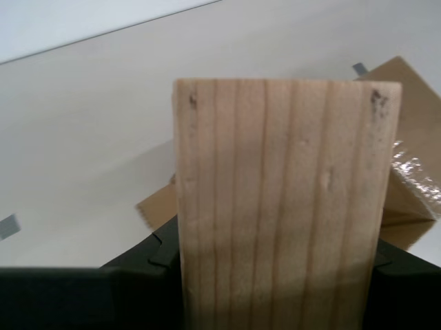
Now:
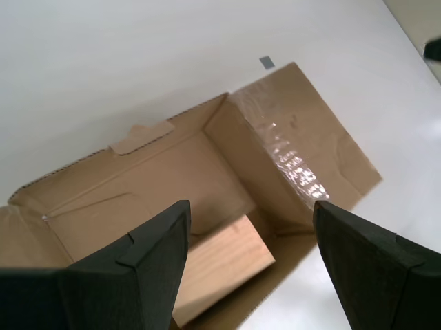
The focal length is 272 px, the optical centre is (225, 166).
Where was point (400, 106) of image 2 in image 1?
out of view
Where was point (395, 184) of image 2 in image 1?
out of view
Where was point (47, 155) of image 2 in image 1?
[172, 154]
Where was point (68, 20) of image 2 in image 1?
[180, 44]
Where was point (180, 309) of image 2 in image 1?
hidden
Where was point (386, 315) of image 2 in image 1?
on the gripper
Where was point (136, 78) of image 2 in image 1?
hidden
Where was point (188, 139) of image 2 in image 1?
hidden
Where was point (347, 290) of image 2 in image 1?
on the gripper
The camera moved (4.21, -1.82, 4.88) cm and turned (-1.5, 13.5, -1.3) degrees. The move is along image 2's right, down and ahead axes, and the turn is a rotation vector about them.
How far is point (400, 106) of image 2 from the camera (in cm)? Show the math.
Match in image 1: out of view, so can't triangulate
Depth ≈ 60.4 cm
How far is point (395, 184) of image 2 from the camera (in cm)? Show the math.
Match in image 1: out of view, so can't triangulate
Depth ≈ 52.6 cm
